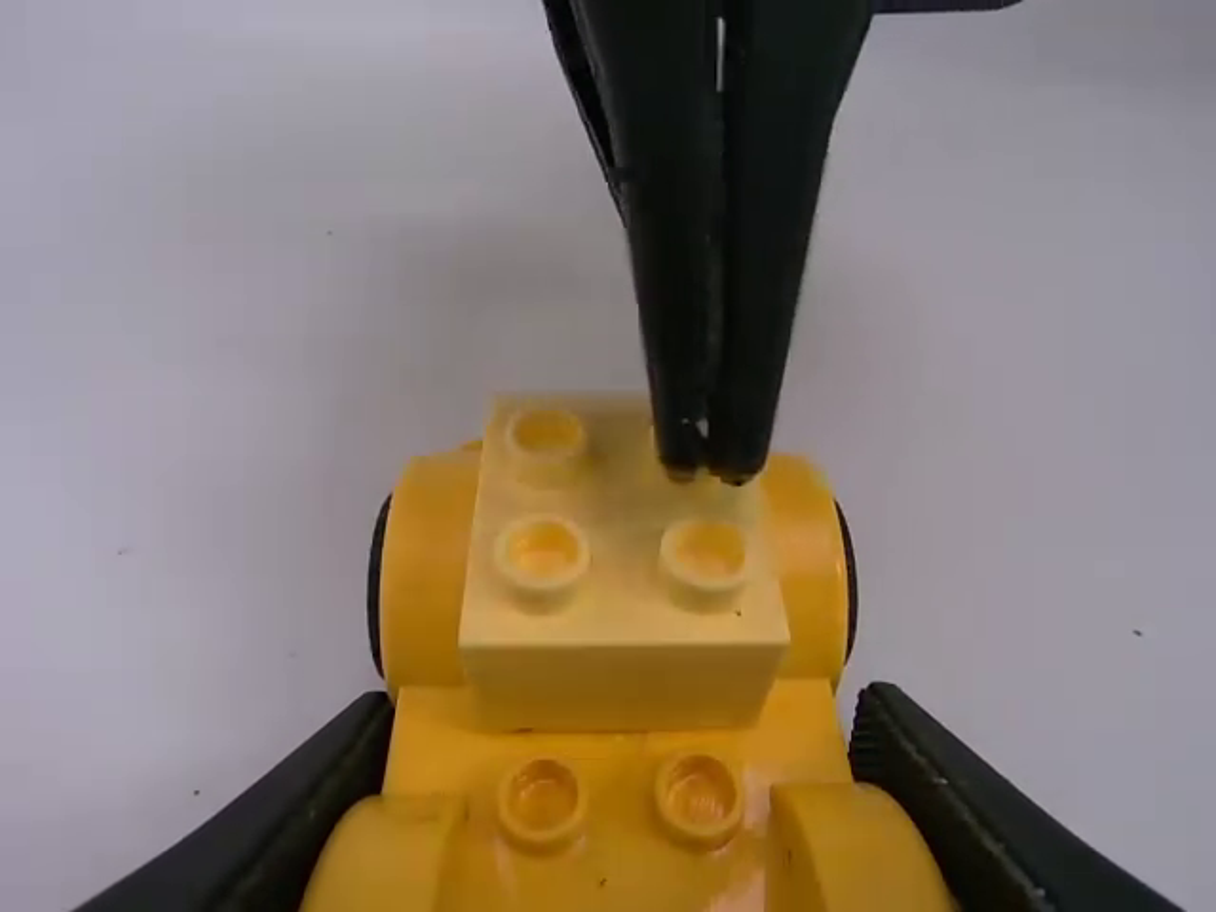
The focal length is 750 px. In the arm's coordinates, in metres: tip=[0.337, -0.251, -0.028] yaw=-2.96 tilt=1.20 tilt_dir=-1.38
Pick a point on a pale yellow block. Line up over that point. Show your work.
Pale yellow block: at (620, 656)
Spot straight below the gripper: (628, 732)
Gap right in the picture ≈ 0.000 m
Gap up in the picture ≈ -0.005 m, ignoring height (the point only appears above the landing spot because of the viewpoint)
Picture right, in the arm's axes = (cos(yaw), sin(yaw)) = (cos(-2.96), sin(-2.96)) = (-0.984, -0.181)
Picture up, in the arm's axes = (-sin(yaw), cos(yaw)) = (0.181, -0.984)
Move = gap right × picture right + gap up × picture up = 0.000 × (-0.984, -0.181) + (-0.005) × (0.181, -0.984) = (-0.001, 0.005) m
Goal = tip + move = (0.337, -0.251) + (-0.001, 0.005) = (0.336, -0.246) m
Distance to move = √((-0.001)² + 0.005²) = 0.005 m
Lined up before moving (within 0.02 m)? 0.005 < 0.02, so yes
